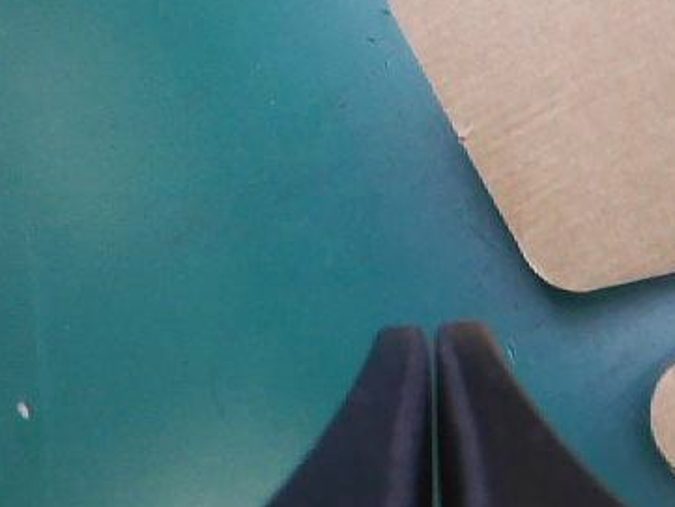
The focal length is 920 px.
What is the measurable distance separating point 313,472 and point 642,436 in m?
0.26

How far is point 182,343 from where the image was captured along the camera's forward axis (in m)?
0.36

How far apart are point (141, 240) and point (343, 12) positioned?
0.399 ft

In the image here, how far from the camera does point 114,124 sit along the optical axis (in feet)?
1.27

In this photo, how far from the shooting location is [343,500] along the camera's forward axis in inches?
3.18

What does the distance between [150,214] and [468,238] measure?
12.8 cm

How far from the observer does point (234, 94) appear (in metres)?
0.38

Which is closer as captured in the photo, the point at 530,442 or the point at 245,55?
the point at 530,442

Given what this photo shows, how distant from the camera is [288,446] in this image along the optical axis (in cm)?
34.9

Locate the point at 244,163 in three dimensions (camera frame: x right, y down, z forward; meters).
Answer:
(-0.037, -0.036, 0.370)

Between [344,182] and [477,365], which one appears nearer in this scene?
[477,365]

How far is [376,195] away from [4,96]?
0.553 feet

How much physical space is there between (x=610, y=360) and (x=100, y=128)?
22.2 cm

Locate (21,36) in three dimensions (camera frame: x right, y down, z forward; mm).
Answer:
(-135, -94, 405)

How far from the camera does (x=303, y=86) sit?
36.8 centimetres

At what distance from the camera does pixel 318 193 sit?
0.36 meters

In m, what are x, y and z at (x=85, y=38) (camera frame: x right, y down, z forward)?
(-0.107, -0.092, 0.397)

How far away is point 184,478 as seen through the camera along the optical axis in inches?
14.06

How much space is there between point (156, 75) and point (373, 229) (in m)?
0.11

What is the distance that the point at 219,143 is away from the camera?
374mm

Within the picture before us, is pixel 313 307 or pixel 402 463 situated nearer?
pixel 402 463
